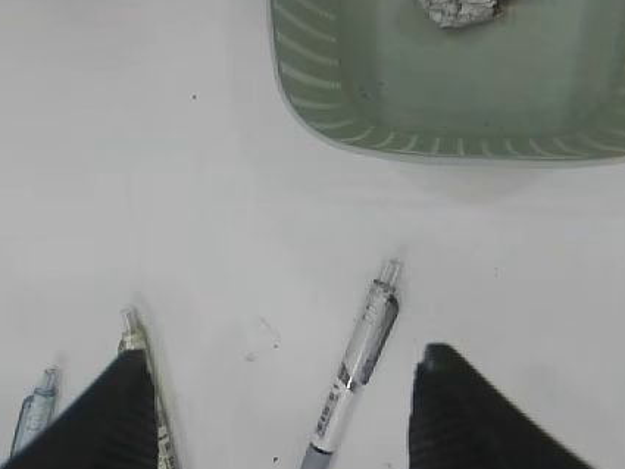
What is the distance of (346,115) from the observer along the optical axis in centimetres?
31.8

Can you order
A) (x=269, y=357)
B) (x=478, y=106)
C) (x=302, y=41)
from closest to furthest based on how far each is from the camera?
1. (x=302, y=41)
2. (x=478, y=106)
3. (x=269, y=357)

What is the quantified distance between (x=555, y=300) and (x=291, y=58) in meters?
0.163

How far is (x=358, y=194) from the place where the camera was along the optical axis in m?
0.343

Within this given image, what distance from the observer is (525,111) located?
321 millimetres

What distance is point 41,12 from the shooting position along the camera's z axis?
1.197 ft

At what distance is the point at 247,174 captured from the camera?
0.351 metres

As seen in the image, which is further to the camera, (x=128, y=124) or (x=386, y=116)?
(x=128, y=124)

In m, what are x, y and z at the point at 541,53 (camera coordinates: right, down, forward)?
(0.100, -0.079, 0.319)

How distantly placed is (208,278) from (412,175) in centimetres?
11.3

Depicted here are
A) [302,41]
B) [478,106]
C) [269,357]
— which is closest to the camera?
[302,41]

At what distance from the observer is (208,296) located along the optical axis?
0.359m

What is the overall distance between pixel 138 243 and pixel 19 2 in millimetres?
140

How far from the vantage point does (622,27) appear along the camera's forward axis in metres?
0.309

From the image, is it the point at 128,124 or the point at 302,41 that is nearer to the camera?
the point at 302,41

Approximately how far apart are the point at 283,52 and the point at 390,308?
136 millimetres

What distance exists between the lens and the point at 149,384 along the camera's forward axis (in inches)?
4.29

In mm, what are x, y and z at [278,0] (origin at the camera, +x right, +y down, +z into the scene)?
(-12, -85, 259)

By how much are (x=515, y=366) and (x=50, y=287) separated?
0.771ft

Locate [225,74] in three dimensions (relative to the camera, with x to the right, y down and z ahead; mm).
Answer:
(-43, -79, 350)

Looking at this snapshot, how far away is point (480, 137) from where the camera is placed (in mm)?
325

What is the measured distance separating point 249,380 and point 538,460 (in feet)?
0.932

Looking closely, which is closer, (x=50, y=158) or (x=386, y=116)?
(x=386, y=116)
